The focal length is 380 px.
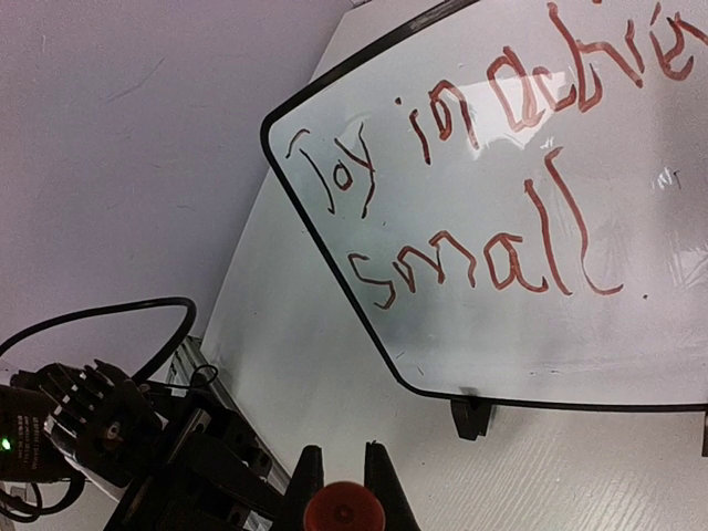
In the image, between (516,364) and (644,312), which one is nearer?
(644,312)

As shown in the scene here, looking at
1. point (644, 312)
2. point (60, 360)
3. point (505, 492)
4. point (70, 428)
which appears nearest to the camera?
point (70, 428)

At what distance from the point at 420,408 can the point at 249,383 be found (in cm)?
28.2

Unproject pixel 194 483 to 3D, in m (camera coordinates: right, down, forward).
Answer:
(-0.071, 0.102, 0.150)

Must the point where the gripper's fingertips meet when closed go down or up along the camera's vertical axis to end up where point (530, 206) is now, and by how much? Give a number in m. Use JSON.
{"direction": "up", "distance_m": 0.075}

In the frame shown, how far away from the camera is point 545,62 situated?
0.336ft

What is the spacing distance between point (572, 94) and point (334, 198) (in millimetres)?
129

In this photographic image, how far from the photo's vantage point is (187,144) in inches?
22.76

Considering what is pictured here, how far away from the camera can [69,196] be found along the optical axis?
0.485 meters

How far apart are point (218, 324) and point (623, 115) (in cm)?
61.9

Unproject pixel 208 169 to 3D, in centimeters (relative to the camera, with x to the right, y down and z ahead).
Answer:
(-23.4, -16.7, 60.9)

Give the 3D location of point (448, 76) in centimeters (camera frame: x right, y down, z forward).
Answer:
(3.9, -7.1, 12.7)

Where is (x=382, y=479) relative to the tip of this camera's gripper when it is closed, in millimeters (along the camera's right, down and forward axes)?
(6, -6, -22)

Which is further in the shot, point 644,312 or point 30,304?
point 30,304

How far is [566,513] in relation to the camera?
6.89 inches

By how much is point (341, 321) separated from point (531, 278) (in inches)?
9.91

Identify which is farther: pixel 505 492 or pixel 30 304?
pixel 30 304

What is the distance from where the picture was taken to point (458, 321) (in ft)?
0.649

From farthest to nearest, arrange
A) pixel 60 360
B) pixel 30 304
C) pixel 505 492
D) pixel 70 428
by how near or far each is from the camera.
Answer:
pixel 60 360
pixel 30 304
pixel 505 492
pixel 70 428

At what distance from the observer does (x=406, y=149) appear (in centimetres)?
15.7

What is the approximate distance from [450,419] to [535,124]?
0.719 feet

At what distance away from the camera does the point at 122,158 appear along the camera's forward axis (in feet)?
1.713

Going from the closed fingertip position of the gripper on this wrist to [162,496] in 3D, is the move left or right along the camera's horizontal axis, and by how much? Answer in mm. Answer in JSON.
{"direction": "left", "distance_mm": 86}

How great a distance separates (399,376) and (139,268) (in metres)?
0.502

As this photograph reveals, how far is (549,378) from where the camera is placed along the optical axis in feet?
0.592

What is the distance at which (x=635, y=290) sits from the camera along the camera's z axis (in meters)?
0.125

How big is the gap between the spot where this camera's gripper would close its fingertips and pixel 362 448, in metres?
0.247
